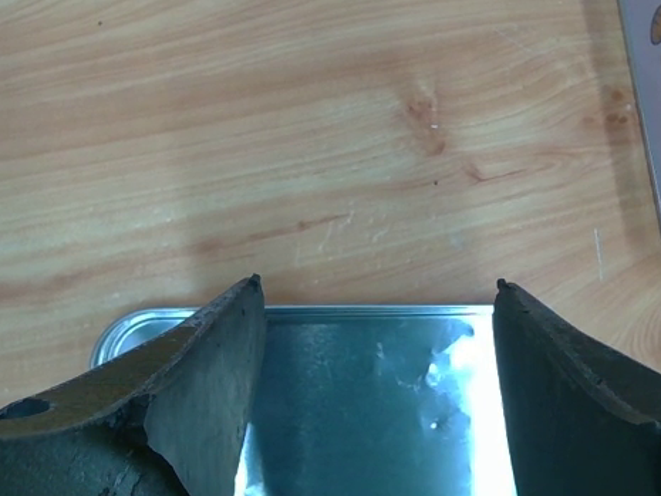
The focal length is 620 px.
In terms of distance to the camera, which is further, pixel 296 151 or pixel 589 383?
pixel 296 151

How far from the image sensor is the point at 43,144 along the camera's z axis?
0.797 ft

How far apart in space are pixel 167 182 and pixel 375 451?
0.442 feet

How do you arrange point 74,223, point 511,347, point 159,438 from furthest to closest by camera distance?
point 74,223
point 511,347
point 159,438

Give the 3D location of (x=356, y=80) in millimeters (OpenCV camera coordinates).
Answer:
(11, -70, 254)

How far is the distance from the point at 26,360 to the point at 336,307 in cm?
11.7

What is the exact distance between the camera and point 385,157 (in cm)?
25.4

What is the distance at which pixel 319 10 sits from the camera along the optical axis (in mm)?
254

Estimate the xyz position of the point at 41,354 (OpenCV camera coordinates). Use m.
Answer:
(-0.107, 0.039, 0.240)

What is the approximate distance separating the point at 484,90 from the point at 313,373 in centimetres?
13.9

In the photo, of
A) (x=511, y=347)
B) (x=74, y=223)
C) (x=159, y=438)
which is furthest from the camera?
(x=74, y=223)

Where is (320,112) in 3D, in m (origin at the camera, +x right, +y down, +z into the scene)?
(-0.004, -0.056, 0.253)

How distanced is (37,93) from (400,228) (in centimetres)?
15.1

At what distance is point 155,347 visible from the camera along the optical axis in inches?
4.06

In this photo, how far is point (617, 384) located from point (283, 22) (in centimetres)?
21.1

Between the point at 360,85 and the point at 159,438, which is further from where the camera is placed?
the point at 360,85

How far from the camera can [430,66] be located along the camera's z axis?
0.844ft

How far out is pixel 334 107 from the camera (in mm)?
253

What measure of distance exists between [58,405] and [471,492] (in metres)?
0.209

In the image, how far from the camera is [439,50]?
10.16 inches

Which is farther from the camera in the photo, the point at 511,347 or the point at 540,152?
the point at 540,152

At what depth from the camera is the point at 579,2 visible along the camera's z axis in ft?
0.868

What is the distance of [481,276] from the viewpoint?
256 millimetres
